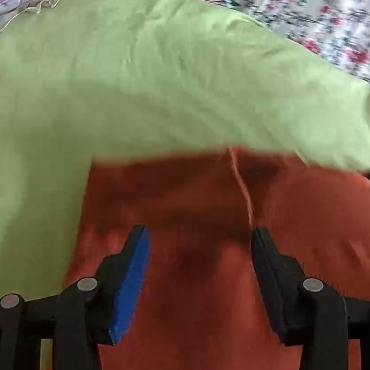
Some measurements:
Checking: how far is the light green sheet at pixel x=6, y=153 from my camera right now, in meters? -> Around 0.177 m.
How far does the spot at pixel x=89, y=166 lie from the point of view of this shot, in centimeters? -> Roughly 19.8 cm.
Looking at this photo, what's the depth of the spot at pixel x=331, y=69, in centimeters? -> Estimated at 37.5 cm.
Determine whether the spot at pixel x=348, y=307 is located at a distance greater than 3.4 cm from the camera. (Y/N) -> Y
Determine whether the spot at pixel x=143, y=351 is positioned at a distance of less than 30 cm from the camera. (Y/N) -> Y
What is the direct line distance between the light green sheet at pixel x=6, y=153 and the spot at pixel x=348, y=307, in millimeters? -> I get 225 mm.
